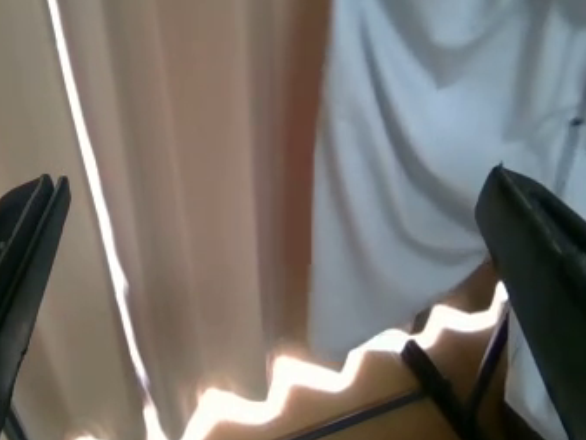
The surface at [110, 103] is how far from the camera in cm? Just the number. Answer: 61.1
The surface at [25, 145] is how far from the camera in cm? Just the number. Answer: 63.3
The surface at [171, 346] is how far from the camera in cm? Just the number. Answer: 97.1
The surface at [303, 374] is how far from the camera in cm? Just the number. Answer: 122.9
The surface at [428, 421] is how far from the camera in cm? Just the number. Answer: 120.3
